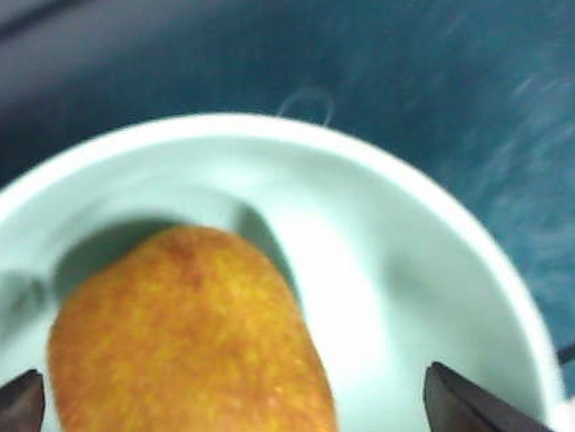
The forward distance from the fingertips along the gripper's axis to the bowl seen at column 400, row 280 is 4 cm.
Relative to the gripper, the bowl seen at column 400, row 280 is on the right.
